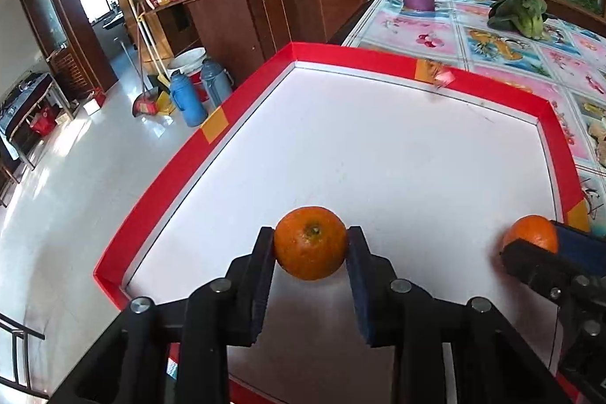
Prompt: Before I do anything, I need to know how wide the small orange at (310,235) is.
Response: That'd be about 29 mm.

